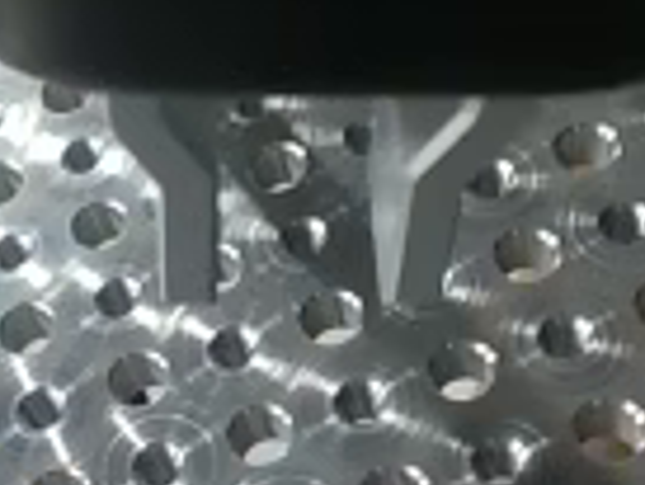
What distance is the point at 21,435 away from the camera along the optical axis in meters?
0.197

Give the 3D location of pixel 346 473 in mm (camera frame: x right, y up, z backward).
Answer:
(3, -30, -187)

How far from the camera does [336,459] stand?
7.42 inches

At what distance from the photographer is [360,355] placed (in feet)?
0.643

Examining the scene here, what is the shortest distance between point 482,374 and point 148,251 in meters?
0.052

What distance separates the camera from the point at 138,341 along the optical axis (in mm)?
203

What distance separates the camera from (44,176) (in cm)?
22.1

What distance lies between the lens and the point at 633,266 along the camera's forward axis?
197 mm

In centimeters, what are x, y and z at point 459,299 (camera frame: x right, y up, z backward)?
(1.9, -0.8, -19.8)

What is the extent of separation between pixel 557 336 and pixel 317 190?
0.137 ft

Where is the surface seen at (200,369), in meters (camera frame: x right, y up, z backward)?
(-0.017, -0.018, -0.199)

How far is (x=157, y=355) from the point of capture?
201mm

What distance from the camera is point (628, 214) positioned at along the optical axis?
7.96 inches

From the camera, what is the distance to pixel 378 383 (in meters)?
0.194

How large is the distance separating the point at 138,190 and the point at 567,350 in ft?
0.225
